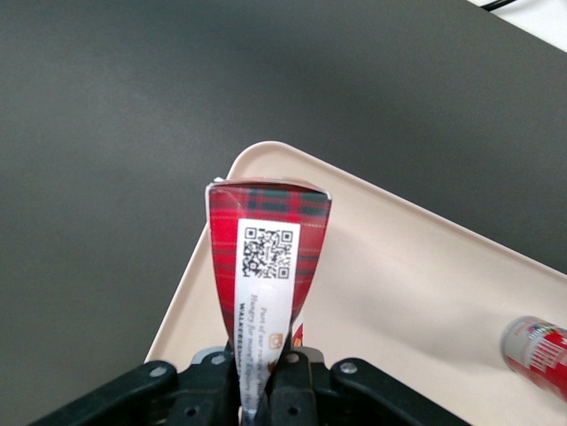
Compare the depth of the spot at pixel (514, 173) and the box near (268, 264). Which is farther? Of the pair the spot at pixel (514, 173) and the box near (268, 264), the one farther out is the spot at pixel (514, 173).
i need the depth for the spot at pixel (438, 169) The camera sees the spot at pixel (438, 169) at a depth of 30.1 centimeters.
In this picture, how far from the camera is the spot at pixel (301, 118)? From where the picture was taken, the spot at pixel (301, 118) is about 29.5 centimeters away.
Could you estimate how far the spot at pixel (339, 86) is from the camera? Seen from the camera, the spot at pixel (339, 86) lies at a depth of 29.6 centimeters.
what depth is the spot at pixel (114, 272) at The distance between the lens and the spot at pixel (114, 272) is 29.0 centimeters.
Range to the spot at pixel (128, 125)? The camera sees the spot at pixel (128, 125) at a depth of 28.8 centimeters.
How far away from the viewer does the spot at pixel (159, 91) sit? The depth of the spot at pixel (159, 91) is 28.9 centimeters.
